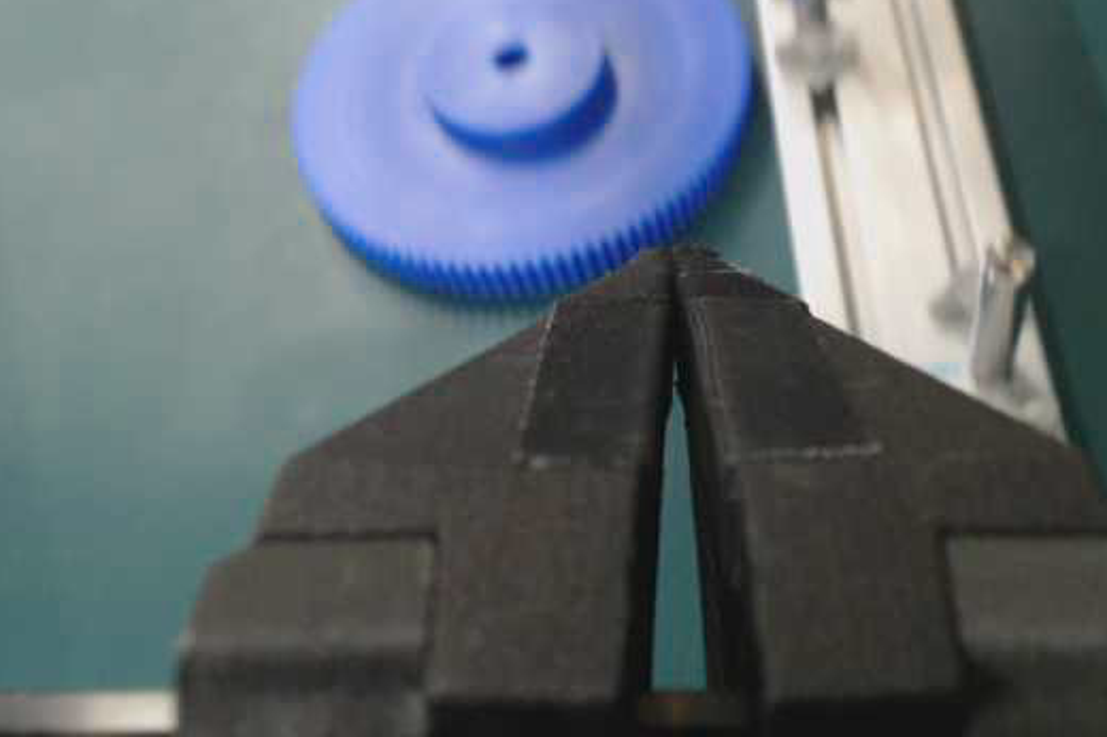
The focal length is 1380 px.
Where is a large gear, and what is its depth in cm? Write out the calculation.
Pixel: (524, 107)
Opposite edges: (320, 206), (731, 0)
Span in pixels = √((731 - 320)² + (206 - 0)²) = 460 px
True span ≈ 14.6 cm
Distance = focal length × true span / span in pixels = 1380 × 14.6 / 460 = 43.8 cm
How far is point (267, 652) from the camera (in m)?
0.078
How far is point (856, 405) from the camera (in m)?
0.104
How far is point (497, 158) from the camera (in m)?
0.424
